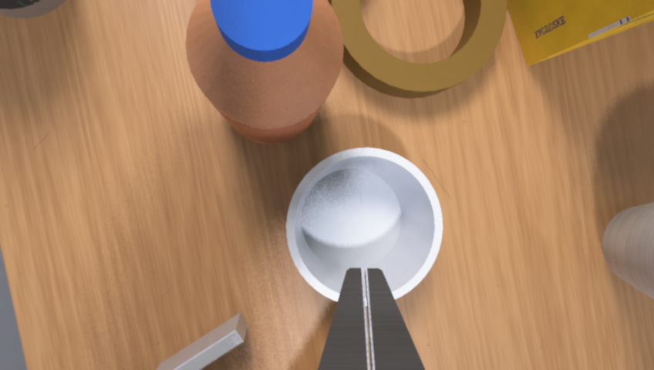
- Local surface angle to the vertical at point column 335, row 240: 90°
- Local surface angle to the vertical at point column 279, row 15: 90°
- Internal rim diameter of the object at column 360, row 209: 7.8 cm
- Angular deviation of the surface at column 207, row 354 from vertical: 89°
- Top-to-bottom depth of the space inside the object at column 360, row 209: 4.7 cm
